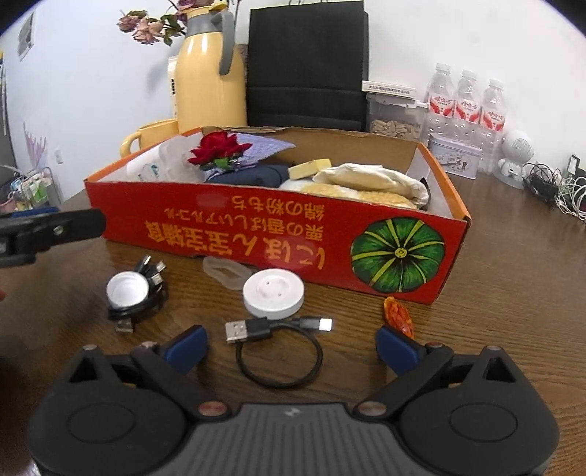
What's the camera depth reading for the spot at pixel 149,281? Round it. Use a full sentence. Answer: The spot at pixel 149,281 lies at roughly 17 centimetres from the camera.
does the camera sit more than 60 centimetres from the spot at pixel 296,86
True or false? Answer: False
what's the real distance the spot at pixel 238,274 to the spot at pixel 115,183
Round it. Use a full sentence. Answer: The estimated distance from the spot at pixel 115,183 to the spot at pixel 238,274 is 13 centimetres.
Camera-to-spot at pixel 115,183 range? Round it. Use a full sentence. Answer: The spot at pixel 115,183 is at a depth of 19 centimetres.
